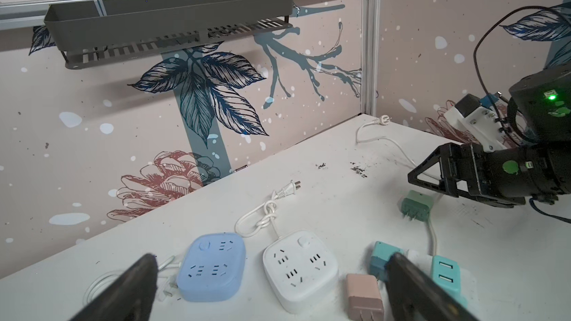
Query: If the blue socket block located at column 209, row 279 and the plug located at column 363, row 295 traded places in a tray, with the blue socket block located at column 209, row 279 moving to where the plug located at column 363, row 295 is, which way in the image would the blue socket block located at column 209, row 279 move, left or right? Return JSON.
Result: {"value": "right"}
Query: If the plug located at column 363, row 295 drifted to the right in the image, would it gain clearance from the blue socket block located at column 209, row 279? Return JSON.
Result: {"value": "yes"}
